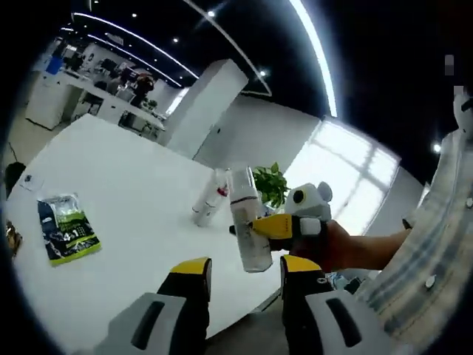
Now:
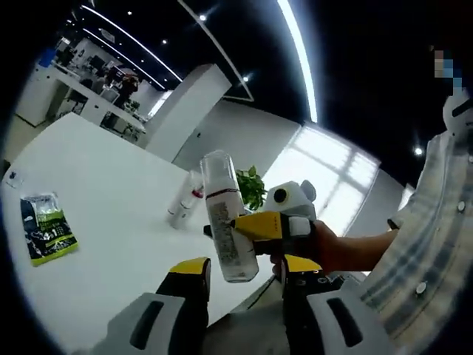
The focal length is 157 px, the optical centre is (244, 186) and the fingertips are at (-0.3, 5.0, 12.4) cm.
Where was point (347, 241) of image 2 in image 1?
[359, 240]
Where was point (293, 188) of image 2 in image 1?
[309, 190]
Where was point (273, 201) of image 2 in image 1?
[292, 201]
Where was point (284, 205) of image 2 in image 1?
[301, 206]
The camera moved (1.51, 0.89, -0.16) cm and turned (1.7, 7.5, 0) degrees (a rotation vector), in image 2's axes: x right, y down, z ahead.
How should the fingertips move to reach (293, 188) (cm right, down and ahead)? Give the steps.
Match in image 1: (309, 190)
Lens distortion: small
With the camera's turn undone = (309, 190) rotated by (-1.7, -7.5, 0) degrees = (286, 194)
Shift in x = 286 - 293 = -7 px, too small to triangulate
Estimated depth ~ 22.9 cm
Right of the camera ~ 7.4 cm
Down from the camera ~ 0.2 cm
From the fingertips = (right, down, depth) - fingertips = (7.4, 0.2, 22.9) - (-0.3, 5.0, 12.4) = (7.7, -4.8, 10.5) cm
Between the fingers? no
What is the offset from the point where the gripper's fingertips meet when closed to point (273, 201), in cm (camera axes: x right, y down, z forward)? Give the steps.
Match in image 1: (292, 201)
Lens distortion: small
With the camera's turn undone = (292, 201) rotated by (-1.7, -7.5, 0) degrees = (270, 205)
Shift in y = 205 - 201 = 4 px, too small to triangulate
Estimated depth ~ 23.8 cm
Right of the camera ~ 4.6 cm
Down from the camera ~ 2.3 cm
From the fingertips = (right, down, depth) - fingertips = (4.6, 2.3, 23.8) - (-0.3, 5.0, 12.4) = (4.9, -2.7, 11.4) cm
Between the fingers? no
